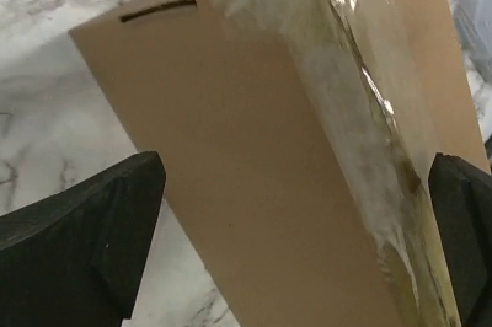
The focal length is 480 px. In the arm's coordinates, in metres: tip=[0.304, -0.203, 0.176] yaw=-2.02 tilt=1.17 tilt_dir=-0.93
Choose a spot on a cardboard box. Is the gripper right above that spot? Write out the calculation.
Cardboard box: at (293, 80)
Where the gripper would land: (86, 158)
Error right in the image ≈ 0.000 m
Error up in the image ≈ 0.027 m
Image right, in the arm's axes = (cos(yaw), sin(yaw)) = (cos(-2.02), sin(-2.02)) = (-0.434, -0.901)
Image up, in the arm's axes = (-sin(yaw), cos(yaw)) = (0.901, -0.434)
Move = error right × image right + error up × image up = 0.000 × (-0.434, -0.901) + 0.027 × (0.901, -0.434) = (0.024, -0.012) m
Goal = tip + move = (0.304, -0.203) + (0.024, -0.012) = (0.328, -0.215) m
Length of the move = √(0.024² + (-0.012)²) = 0.027 m
Lined up (within 0.02 m)? 0.027 ≥ 0.02, so no
